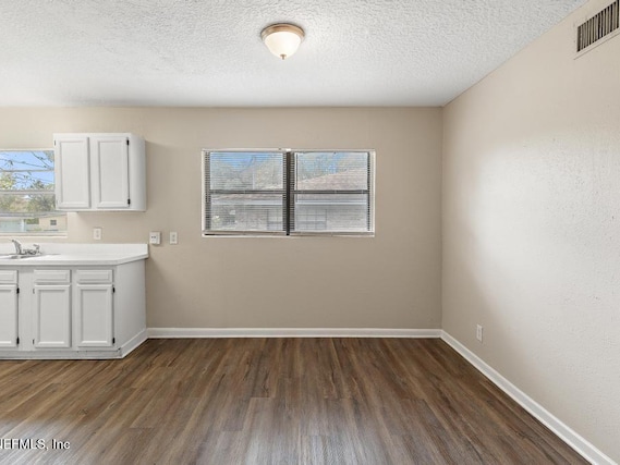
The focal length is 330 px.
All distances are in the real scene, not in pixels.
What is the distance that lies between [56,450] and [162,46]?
2629 mm

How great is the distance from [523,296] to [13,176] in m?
5.08

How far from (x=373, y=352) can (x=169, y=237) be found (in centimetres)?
246

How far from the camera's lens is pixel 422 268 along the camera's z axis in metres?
3.66

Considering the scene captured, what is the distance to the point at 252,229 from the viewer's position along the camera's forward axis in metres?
3.65

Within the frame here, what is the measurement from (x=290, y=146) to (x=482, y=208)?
6.54 feet

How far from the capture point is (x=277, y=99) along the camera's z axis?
3.34 metres

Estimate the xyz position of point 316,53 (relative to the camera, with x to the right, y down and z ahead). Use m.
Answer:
(0.04, -1.32, 2.42)

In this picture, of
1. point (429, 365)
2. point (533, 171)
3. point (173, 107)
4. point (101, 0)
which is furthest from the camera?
point (173, 107)

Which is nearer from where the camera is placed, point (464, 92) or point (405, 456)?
point (405, 456)

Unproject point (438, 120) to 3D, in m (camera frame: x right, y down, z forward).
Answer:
(1.40, -1.23, 3.64)

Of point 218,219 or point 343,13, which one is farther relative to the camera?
point 218,219

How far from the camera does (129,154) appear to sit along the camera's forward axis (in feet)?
10.7

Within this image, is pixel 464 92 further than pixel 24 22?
Yes

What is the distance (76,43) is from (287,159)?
2.05 metres

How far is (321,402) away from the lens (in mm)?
2311

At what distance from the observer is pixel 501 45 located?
2.35m

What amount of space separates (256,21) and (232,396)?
8.35 ft

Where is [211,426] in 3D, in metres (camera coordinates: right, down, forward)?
(-0.62, 1.21, 2.02)

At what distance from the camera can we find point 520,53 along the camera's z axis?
243 cm

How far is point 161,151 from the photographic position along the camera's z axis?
3.53 metres

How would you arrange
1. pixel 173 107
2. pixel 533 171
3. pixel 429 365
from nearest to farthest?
pixel 533 171 → pixel 429 365 → pixel 173 107

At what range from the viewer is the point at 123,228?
3523mm
